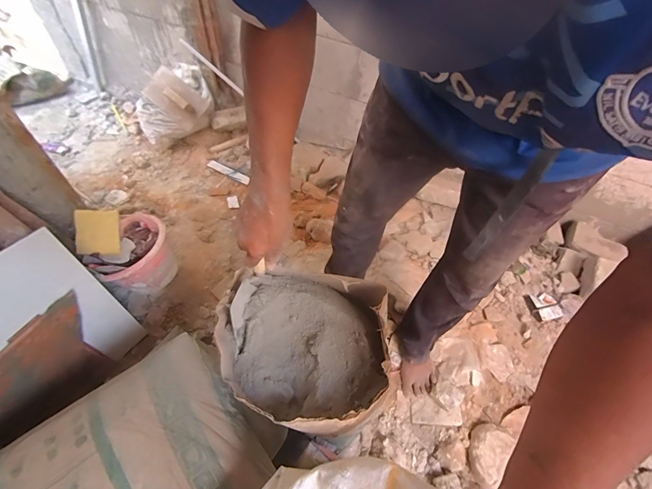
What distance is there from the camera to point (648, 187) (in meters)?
1.148

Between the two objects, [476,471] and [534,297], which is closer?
[476,471]

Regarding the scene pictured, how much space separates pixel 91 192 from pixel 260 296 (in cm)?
117.4

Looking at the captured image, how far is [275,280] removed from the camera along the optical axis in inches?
24.70

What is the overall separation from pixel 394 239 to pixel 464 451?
69.1 centimetres

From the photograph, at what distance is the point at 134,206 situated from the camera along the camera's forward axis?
4.350 ft

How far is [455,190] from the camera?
1383 mm

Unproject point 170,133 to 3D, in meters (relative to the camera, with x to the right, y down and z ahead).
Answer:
(-0.695, -0.498, 1.466)

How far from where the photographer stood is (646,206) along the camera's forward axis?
1.164m

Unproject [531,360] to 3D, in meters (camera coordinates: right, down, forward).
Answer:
(0.639, 0.362, 1.018)

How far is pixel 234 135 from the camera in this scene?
150.6cm

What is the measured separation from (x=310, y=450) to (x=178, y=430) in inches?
12.00

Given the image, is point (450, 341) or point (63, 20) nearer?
point (450, 341)

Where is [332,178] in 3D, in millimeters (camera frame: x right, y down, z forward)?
(28, -291, 1449)

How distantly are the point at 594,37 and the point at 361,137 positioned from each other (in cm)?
49.3

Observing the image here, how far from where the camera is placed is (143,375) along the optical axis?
1.920ft

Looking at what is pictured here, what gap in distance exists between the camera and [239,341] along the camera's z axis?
21.53 inches

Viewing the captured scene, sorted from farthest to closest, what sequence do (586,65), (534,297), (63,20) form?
(63,20) → (534,297) → (586,65)

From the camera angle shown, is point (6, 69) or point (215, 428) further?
point (6, 69)

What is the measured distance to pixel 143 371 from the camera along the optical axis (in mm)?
592

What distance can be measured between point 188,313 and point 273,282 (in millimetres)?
492

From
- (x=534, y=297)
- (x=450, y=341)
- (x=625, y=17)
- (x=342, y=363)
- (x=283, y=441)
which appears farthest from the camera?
(x=534, y=297)

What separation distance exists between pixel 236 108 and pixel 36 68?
3.355 ft
